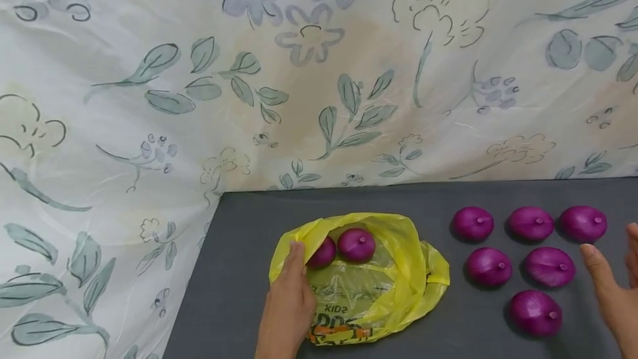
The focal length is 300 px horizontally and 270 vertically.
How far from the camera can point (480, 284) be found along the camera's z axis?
49.7 centimetres

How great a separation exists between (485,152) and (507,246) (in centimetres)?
21.5

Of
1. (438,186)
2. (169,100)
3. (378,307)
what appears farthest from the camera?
(438,186)

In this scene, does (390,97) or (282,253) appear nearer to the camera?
(390,97)

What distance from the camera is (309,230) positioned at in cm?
56.4

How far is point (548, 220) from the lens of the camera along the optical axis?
0.535 metres

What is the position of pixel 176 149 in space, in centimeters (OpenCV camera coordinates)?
(-23.5, -5.4, 52.7)

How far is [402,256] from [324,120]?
12.64 inches

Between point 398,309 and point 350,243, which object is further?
point 350,243

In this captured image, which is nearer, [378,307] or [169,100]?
[169,100]

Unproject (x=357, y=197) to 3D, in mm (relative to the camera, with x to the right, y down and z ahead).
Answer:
(100, 53, 780)

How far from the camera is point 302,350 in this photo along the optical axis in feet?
1.676

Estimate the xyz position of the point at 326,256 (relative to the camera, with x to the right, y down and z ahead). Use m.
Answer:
(0.015, 0.166, 0.578)

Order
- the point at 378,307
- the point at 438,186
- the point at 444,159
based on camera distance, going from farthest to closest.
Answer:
the point at 438,186, the point at 444,159, the point at 378,307

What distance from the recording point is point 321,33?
40.4cm

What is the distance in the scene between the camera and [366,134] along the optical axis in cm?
55.8

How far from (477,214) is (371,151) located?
0.810ft

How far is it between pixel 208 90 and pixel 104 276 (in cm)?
32.8

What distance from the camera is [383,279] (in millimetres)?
557

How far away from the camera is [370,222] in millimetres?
632

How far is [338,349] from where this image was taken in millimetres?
495

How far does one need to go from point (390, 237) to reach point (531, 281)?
261 millimetres

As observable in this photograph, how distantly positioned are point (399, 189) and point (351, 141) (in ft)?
0.711
